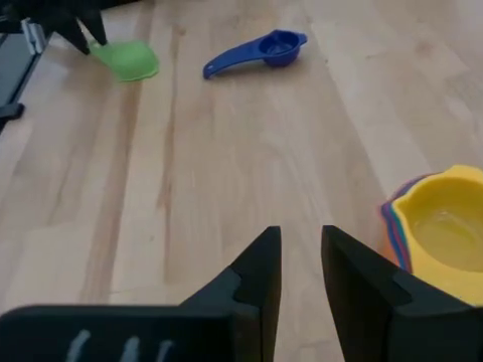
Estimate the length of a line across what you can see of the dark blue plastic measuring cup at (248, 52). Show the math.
True size ≈ 10.8 cm
Edges: (215, 58), (302, 44)
Size in pixels = √((302 - 215)² + (58 - 44)²) = 88 px
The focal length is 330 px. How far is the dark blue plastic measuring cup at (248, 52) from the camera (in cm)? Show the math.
Depth = focal length · true size / size in pixels = 330 · 10.8 / 88 = 40.5 cm
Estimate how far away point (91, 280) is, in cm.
26.4
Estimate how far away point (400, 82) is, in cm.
34.8
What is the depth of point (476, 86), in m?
0.328
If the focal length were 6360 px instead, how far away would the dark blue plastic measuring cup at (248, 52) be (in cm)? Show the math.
Depth = focal length · true size / size in pixels = 6360 · 10.8 / 88 = 780.5 cm
